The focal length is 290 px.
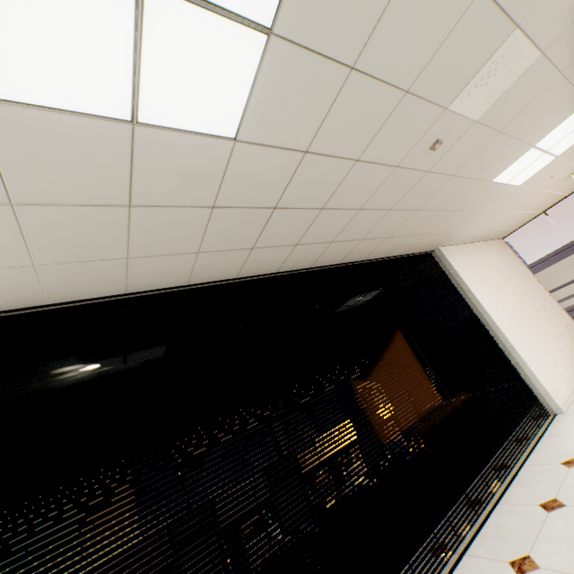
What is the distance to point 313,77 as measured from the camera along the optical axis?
145 centimetres

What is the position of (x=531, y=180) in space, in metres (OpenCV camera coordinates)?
(3.57, -1.55, 4.19)

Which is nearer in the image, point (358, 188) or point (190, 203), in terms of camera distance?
point (190, 203)

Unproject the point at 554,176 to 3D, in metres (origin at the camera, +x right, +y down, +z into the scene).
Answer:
(4.16, -1.72, 4.46)

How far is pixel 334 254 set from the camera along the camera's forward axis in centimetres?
349

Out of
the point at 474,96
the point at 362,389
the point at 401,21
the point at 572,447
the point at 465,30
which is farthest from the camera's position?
the point at 572,447

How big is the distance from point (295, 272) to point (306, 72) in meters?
2.23

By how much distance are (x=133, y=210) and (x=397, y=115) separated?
180 cm

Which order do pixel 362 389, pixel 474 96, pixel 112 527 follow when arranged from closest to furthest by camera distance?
pixel 112 527 < pixel 474 96 < pixel 362 389

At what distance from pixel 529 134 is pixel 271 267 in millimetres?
2974

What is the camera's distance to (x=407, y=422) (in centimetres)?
303

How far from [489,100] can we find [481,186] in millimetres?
1656

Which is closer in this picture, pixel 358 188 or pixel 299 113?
pixel 299 113

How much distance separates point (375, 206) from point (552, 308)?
19.0 feet

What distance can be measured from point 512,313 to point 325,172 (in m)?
4.92

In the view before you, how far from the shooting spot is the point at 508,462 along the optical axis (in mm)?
3375

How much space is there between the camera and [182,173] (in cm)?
161

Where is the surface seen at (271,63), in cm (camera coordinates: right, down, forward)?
(-7, -102, 130)

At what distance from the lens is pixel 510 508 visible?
2.73m

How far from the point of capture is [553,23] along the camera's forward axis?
5.92 ft

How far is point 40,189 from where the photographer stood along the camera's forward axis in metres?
1.36

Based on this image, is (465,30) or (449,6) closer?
(449,6)

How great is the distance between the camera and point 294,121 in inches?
63.9
